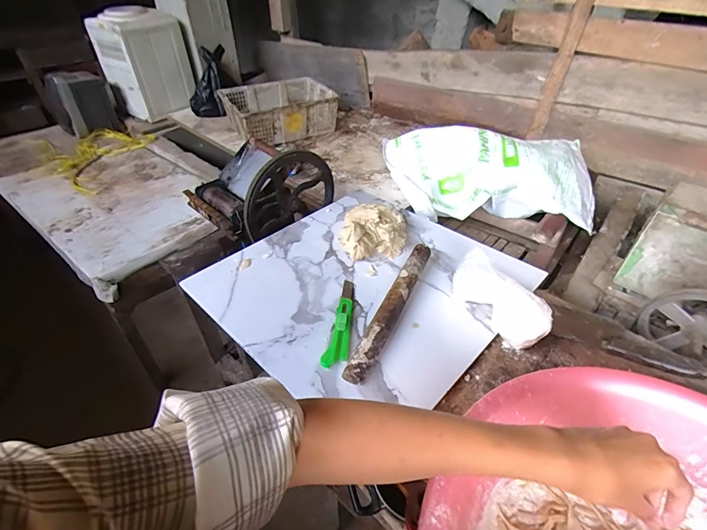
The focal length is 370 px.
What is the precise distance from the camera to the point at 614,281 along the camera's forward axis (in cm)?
91.8

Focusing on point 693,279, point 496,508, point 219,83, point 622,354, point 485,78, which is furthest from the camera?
point 219,83

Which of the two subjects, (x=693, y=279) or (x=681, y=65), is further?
(x=681, y=65)

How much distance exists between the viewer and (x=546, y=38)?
1.43m

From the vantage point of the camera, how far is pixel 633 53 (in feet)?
4.18

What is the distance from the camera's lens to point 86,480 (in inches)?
6.99

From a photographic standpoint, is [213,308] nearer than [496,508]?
No

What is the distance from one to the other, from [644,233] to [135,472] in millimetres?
1005

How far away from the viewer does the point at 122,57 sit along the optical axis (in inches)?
70.57

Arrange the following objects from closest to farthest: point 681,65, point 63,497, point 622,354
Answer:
point 63,497
point 622,354
point 681,65

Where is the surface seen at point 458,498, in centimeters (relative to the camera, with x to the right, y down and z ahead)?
(9.7, 21.6, 34.0)

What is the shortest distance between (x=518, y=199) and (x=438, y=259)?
60.1cm

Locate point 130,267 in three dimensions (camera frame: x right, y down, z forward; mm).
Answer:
(-671, 6, 1123)

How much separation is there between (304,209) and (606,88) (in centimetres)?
125.4

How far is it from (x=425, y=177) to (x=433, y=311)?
0.77 m

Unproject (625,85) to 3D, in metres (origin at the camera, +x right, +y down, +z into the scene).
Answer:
(0.978, -0.642, 1.327)

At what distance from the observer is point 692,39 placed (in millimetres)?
1154

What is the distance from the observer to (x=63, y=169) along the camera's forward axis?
1.57m

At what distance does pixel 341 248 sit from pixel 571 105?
1.26 m

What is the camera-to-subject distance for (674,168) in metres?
1.37

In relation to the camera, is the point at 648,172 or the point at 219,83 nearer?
the point at 648,172

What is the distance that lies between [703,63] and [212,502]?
170.8cm

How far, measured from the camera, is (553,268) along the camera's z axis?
4.290 ft
